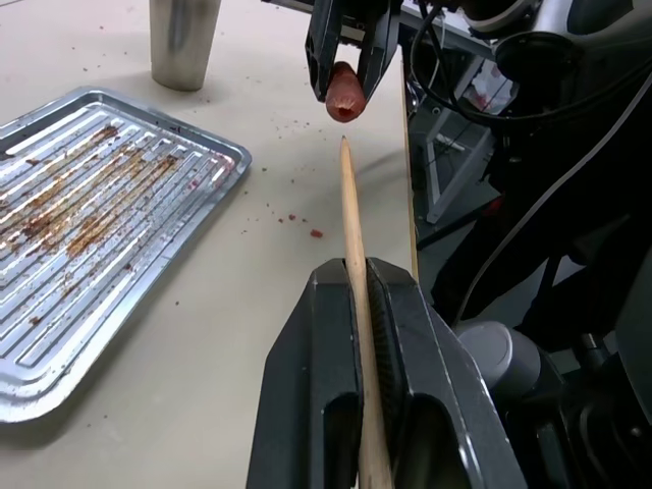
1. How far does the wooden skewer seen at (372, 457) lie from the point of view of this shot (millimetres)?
Approximately 64 millimetres
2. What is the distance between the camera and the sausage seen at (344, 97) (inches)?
Approximately 7.3 inches
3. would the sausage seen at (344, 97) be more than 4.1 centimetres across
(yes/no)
No
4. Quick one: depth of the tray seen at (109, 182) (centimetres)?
Approximately 25.7 centimetres
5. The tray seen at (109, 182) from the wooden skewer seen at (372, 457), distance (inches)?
Approximately 9.9 inches
